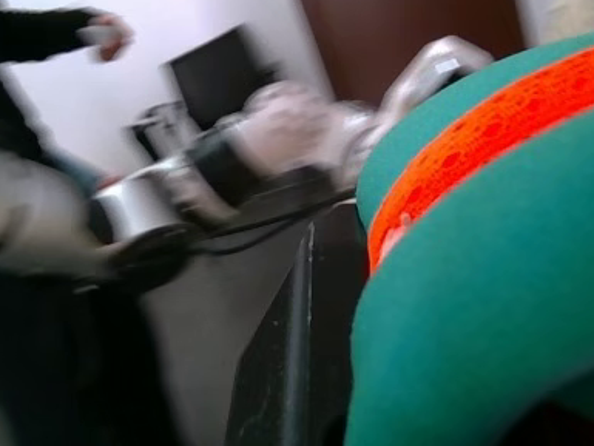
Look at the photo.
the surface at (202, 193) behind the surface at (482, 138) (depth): 373 mm
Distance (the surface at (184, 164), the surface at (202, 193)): 26 mm
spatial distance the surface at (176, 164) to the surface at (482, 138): 397 mm
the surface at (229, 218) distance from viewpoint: 457 mm
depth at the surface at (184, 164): 443 mm
